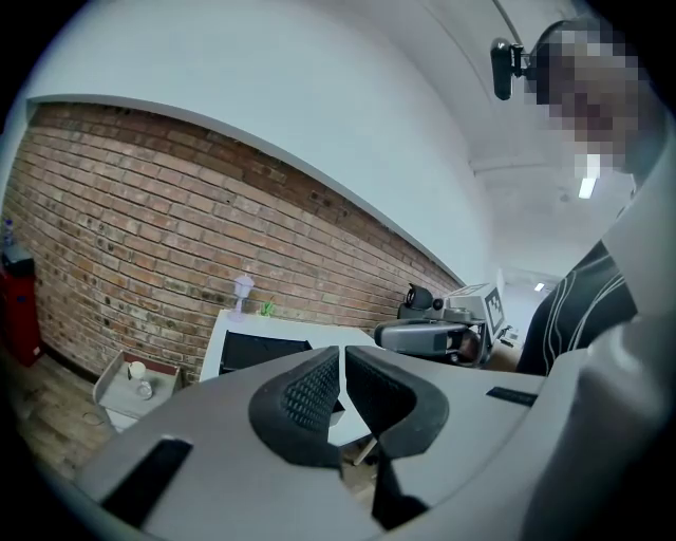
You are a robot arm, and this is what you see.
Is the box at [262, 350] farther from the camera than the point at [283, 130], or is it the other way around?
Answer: point at [283, 130]
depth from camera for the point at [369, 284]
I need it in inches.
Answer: 39
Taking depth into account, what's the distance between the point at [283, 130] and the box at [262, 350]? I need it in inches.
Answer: 29
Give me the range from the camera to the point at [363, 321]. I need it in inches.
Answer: 41
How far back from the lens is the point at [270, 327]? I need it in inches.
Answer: 25
